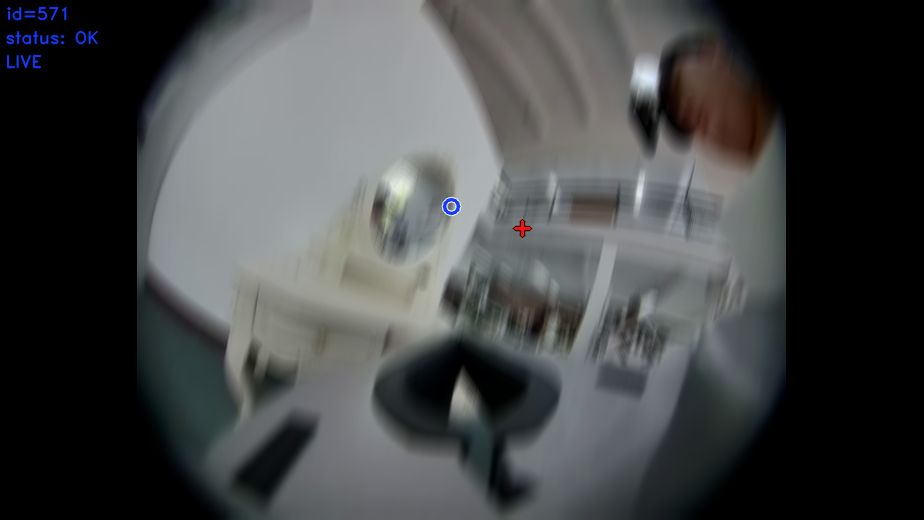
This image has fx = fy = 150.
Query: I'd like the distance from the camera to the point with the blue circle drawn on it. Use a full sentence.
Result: The point with the blue circle drawn on it sits 958 mm from the camera.
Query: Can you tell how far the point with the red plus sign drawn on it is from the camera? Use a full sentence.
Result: From the viewpoint of this photo, the point with the red plus sign drawn on it is 3058 mm away.
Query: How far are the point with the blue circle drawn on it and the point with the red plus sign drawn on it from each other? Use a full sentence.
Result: The actual distance between the point with the blue circle drawn on it and the point with the red plus sign drawn on it is close to 2521 mm.
